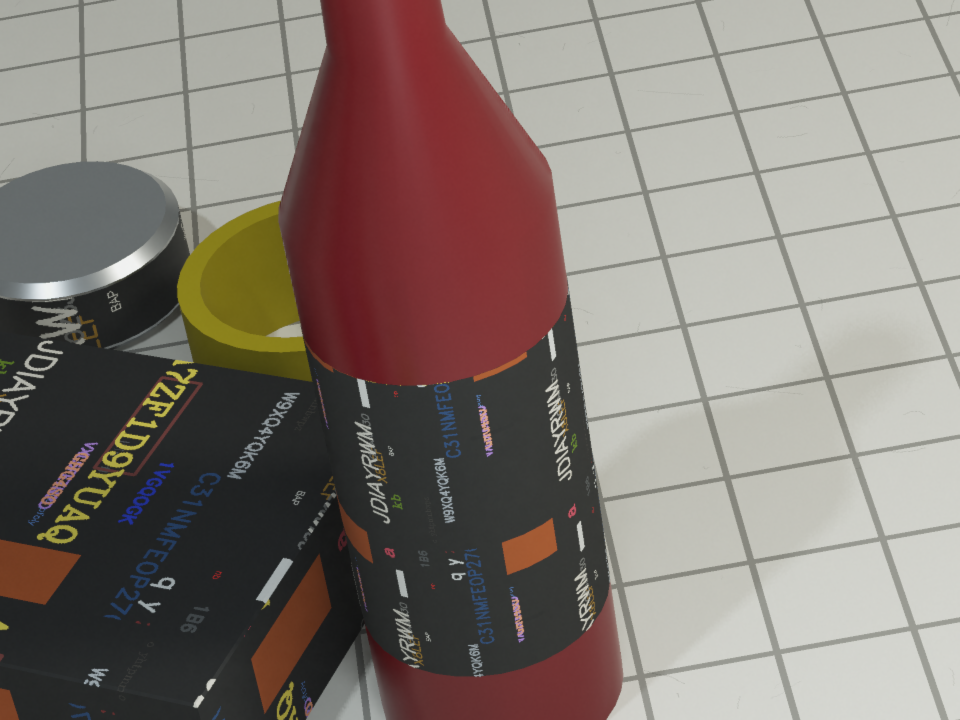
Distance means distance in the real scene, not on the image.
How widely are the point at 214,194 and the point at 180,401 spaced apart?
0.689ft

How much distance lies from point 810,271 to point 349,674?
0.809ft

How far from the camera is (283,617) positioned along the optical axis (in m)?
0.90

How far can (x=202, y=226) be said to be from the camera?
45.25 inches

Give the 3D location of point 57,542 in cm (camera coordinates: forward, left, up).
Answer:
(92.3, 13.1, -5.6)

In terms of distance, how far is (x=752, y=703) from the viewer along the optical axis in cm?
90.8

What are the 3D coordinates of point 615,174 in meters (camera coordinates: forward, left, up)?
(1.140, -0.052, 0.071)

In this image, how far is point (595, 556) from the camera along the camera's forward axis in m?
0.88

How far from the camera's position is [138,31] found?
1272 millimetres

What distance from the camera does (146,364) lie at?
3.245 ft

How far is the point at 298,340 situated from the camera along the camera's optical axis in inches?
39.49

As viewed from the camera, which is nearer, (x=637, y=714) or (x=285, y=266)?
(x=637, y=714)

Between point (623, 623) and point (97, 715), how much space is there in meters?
0.17

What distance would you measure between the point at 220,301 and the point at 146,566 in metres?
0.17

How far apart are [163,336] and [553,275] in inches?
12.31

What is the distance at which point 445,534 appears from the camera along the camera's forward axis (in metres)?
0.84

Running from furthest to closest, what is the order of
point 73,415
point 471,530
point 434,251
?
point 73,415
point 471,530
point 434,251

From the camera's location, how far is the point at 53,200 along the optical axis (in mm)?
1114

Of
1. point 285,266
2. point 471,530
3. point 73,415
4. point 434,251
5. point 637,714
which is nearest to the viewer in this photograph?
point 434,251

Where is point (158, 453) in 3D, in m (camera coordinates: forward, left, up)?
(0.951, 0.102, -0.030)

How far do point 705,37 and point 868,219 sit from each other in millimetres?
147

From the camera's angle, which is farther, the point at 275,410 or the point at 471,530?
the point at 275,410
